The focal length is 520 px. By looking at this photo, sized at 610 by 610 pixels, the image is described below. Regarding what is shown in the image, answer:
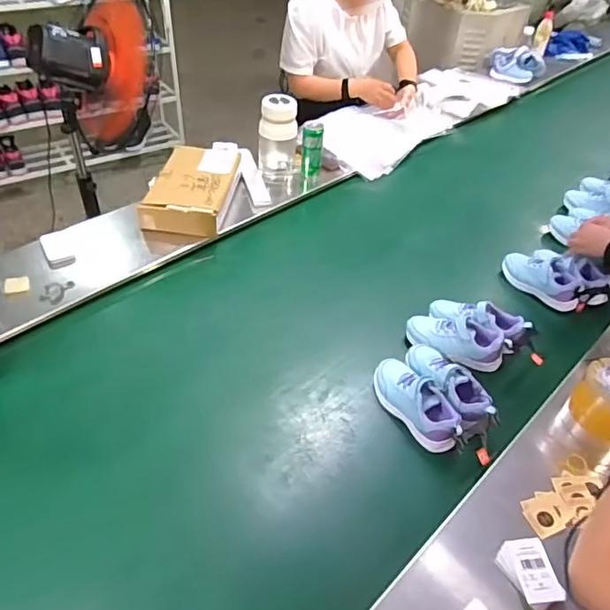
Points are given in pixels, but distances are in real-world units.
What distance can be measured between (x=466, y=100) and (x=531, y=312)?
0.94m

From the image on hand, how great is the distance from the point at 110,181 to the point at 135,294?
1603 millimetres

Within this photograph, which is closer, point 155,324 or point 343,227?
point 155,324

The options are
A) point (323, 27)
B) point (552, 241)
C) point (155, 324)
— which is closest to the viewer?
point (155, 324)

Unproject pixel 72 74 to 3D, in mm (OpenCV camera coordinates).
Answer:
(-665, -660, 1494)

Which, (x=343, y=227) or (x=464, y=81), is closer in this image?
(x=343, y=227)

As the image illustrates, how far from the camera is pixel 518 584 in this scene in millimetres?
692

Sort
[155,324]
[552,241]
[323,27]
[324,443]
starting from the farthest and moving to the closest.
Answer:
[323,27], [552,241], [155,324], [324,443]

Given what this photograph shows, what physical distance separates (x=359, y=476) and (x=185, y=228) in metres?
0.67

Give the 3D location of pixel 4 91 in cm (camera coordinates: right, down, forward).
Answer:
(-124.8, -88.8, 216.6)

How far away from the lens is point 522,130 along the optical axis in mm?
1891

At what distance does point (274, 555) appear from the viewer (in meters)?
0.76

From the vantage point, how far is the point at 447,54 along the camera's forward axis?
2345 millimetres

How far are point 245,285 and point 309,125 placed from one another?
0.49 metres

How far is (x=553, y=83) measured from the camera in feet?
7.57

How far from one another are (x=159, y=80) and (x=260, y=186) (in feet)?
4.87

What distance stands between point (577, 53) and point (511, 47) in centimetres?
35.5

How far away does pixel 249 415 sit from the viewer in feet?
3.07

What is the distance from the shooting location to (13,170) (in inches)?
93.59

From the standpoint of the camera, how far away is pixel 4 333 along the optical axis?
100.3 cm

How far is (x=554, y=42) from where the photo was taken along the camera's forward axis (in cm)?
232.0

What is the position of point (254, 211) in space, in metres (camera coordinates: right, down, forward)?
(-0.132, -0.241, 1.348)

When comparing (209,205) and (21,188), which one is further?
(21,188)
